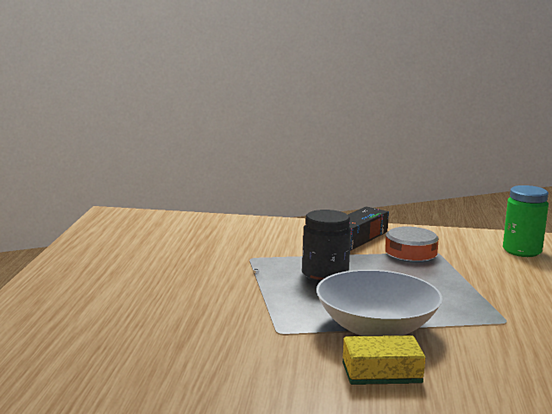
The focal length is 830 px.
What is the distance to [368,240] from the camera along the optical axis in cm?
140.3

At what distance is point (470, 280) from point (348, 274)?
22.9cm

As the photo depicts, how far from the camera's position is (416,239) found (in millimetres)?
1316

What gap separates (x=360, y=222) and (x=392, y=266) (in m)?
0.12

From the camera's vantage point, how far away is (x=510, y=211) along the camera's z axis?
4.441ft

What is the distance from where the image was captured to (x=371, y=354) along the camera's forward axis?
936 mm

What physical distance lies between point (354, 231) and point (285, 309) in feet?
0.91

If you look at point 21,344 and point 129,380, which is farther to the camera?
point 21,344

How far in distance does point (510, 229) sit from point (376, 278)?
333 millimetres

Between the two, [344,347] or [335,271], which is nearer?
[344,347]

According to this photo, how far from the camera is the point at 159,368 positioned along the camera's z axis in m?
0.96

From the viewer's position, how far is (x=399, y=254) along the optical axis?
4.313ft

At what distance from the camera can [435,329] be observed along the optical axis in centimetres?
108.5

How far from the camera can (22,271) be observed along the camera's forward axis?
1240 millimetres

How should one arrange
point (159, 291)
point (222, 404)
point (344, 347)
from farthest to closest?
point (159, 291), point (344, 347), point (222, 404)

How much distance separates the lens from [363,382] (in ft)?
3.07

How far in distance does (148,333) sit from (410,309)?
1.137 ft

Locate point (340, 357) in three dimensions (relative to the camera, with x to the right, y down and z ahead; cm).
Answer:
(7.8, 18.2, 100.0)

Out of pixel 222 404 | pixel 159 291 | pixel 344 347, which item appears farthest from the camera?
pixel 159 291

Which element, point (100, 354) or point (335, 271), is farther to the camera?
point (335, 271)

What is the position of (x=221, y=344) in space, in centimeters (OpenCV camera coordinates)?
(-6.8, 17.1, 102.5)

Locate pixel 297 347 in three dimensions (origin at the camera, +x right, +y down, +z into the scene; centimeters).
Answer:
(2.7, 17.4, 102.4)

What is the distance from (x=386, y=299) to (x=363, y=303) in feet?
0.11
